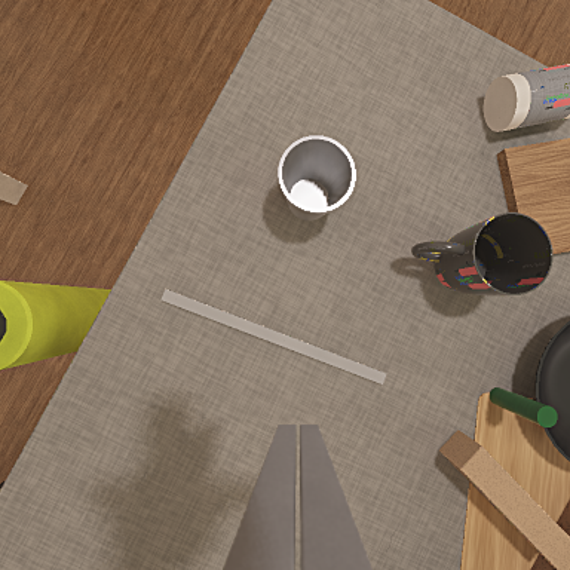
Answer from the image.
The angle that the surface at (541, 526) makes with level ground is 0 deg.
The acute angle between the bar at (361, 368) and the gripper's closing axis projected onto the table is 21 deg.
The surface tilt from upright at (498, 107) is 0 deg.
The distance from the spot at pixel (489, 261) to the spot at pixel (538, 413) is 16 centimeters.
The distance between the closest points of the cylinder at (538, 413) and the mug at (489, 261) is 10 centimeters.
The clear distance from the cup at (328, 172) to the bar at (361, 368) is 12 centimeters.
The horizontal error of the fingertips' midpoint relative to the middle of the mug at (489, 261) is 22 centimeters.
